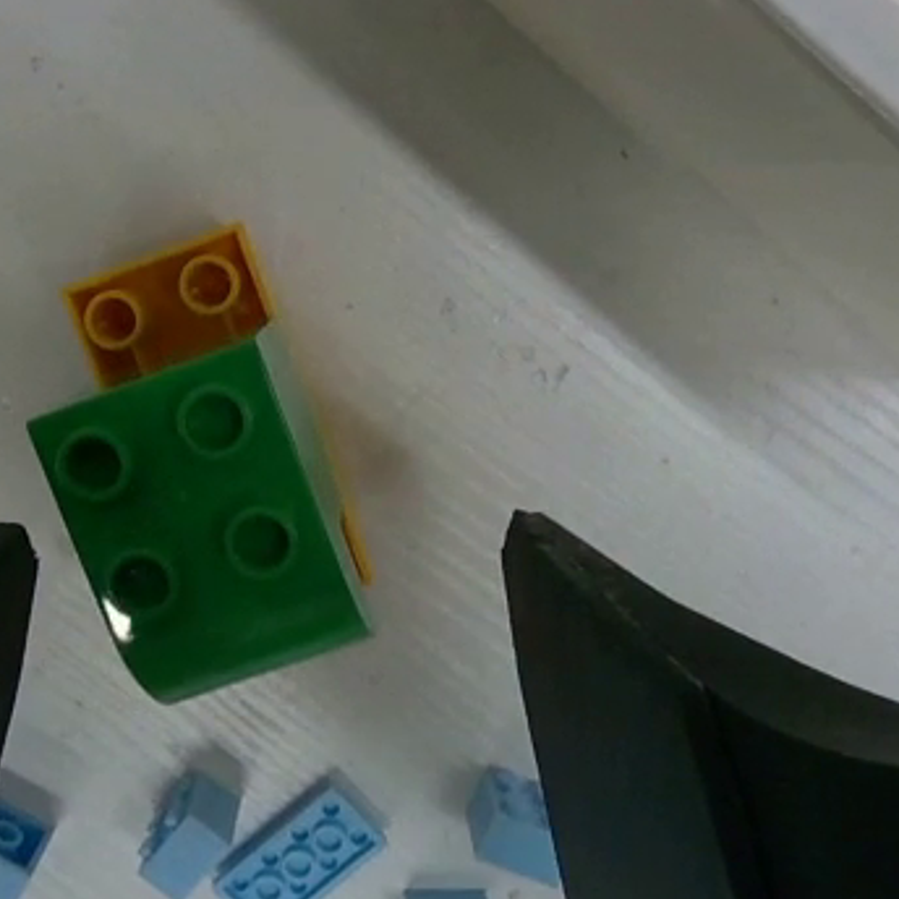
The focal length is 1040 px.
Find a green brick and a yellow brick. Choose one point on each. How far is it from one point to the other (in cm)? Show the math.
Green brick: at (207, 523), depth: about 12.9 cm
Yellow brick: at (163, 299), depth: about 16.6 cm
Gap across the image: about 3.4 cm
Depth gap = 16.6 - 12.9 = 3.7 cm
Distance = sqrt(gap across the image^2 + depth gap^2) = sqrt(3.4^2 + 3.7^2) = 5.0 cm
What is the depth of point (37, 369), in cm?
18.6
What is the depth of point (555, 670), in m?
0.120
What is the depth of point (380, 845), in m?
0.195
